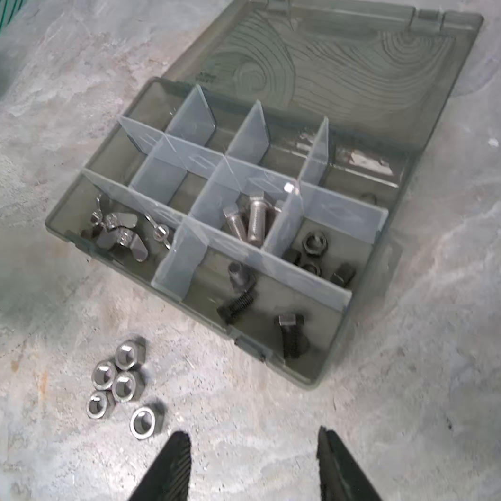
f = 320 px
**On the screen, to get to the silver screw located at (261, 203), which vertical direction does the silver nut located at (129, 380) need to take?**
up

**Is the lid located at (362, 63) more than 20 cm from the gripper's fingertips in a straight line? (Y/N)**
Y

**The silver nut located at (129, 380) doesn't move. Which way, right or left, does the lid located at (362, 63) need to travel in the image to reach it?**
left

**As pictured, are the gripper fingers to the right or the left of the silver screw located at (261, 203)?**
left

